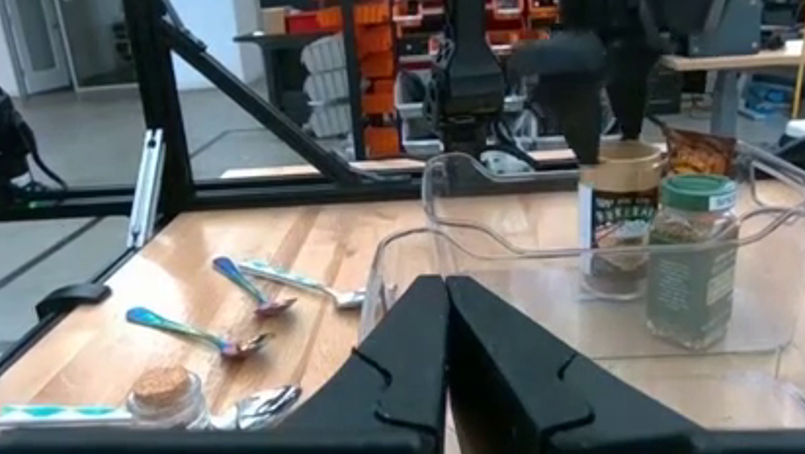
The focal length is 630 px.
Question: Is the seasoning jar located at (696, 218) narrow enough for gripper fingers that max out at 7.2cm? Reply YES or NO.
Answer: YES.

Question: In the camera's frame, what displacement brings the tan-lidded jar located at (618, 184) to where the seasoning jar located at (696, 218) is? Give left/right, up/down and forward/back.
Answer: Right 2.3cm, down 2.1cm, back 6.8cm.

